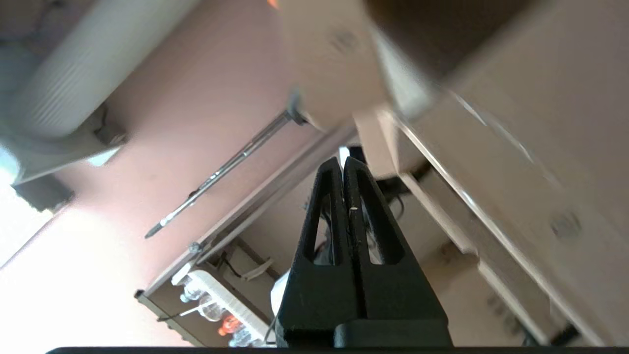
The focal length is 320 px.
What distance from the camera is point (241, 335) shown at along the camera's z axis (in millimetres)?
1167

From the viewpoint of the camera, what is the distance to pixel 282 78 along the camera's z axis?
3.924 ft

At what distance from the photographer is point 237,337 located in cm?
119.5

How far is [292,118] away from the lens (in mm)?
1193
